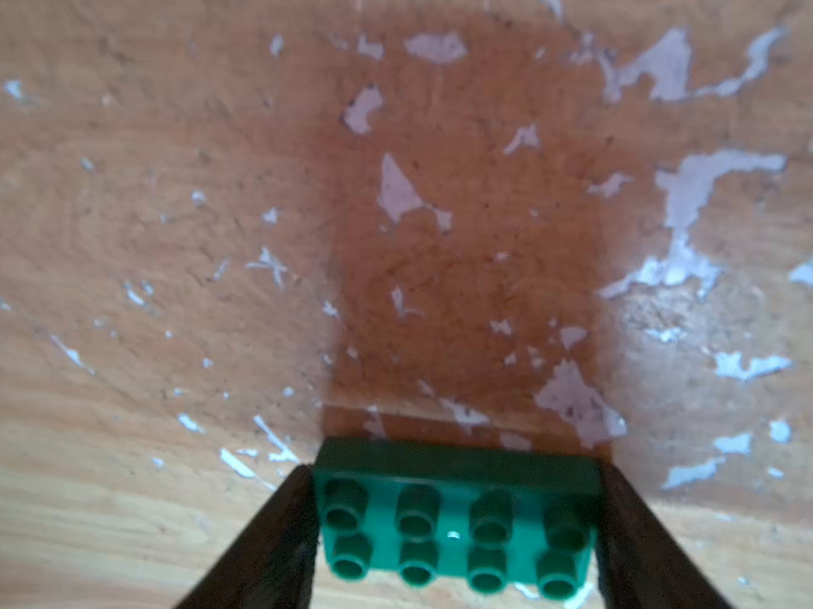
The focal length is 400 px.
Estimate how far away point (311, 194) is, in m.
0.076
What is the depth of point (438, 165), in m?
0.071
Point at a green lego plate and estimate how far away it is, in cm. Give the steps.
Pixel: (487, 516)
Edges: (449, 576), (460, 447)
Size in pixels = √((460 − 449)² + (576 − 447)²) = 129 px
Physical size ≈ 3.0 cm
Depth = focal length × physical size / size in pixels = 400 × 3.0 / 129 = 9.3 cm
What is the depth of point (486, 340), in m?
0.084
